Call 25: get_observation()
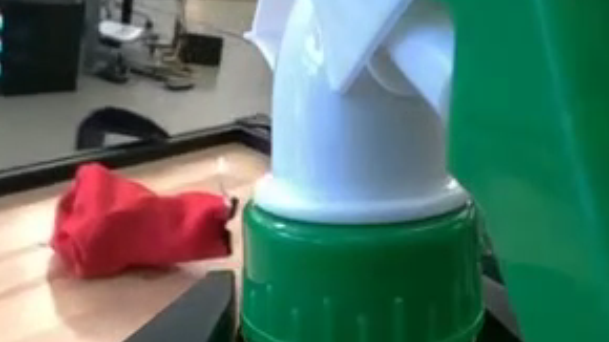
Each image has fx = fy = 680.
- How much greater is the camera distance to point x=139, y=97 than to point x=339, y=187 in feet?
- 14.3 feet.
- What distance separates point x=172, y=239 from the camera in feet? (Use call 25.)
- 1.8 feet.
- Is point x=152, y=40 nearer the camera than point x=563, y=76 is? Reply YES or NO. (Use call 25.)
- NO.
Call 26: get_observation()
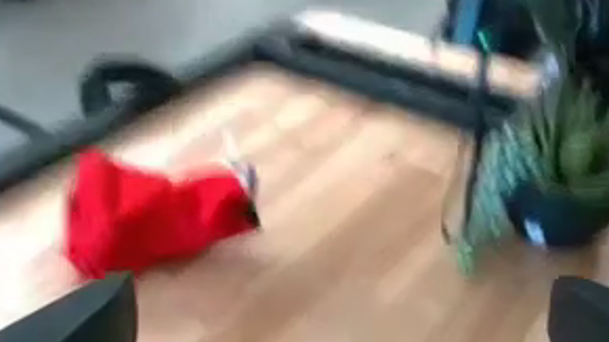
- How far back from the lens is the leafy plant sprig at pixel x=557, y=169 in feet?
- 1.7 feet.
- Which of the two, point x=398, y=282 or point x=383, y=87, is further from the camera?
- Point x=383, y=87.
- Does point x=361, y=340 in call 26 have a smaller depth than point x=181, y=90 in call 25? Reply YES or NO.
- YES.
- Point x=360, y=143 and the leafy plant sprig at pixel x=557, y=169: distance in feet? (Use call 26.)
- 0.7 feet.
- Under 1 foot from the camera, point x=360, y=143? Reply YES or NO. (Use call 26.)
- NO.
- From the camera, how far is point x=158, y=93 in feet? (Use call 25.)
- 15.2 feet.
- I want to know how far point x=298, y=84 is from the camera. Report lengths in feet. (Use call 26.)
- 2.6 feet.
